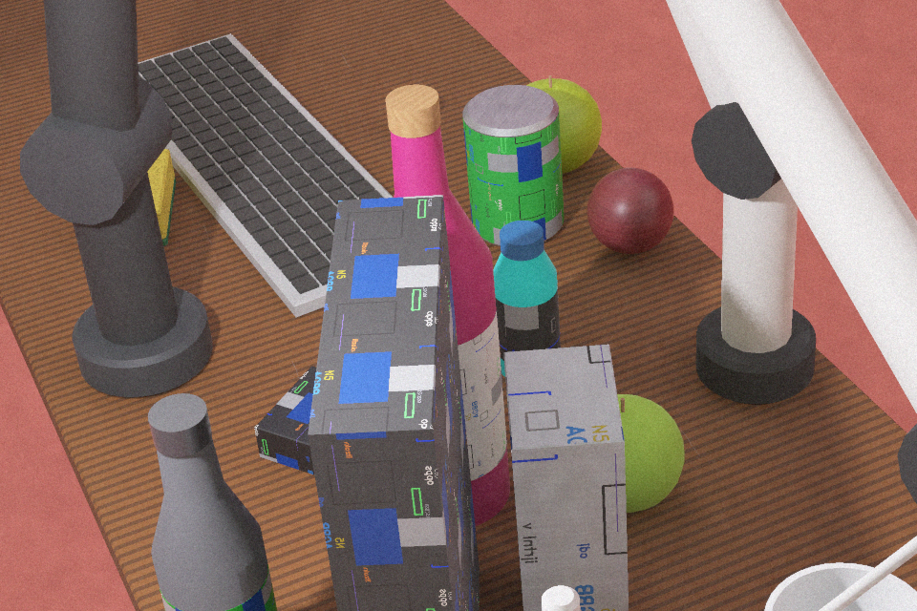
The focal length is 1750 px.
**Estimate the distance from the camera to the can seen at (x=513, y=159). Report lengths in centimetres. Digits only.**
132.9

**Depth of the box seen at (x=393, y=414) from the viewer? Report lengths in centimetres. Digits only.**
79.5

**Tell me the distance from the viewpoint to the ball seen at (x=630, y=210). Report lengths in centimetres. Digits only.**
132.1

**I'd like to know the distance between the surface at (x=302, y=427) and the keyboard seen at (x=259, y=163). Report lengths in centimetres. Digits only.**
36.3

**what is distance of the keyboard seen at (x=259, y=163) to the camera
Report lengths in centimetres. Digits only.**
148.2

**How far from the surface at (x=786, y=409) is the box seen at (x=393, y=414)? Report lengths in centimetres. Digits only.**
48.5

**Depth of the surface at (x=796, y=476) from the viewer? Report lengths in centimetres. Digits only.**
115.3

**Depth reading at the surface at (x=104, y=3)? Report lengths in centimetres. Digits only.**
109.6

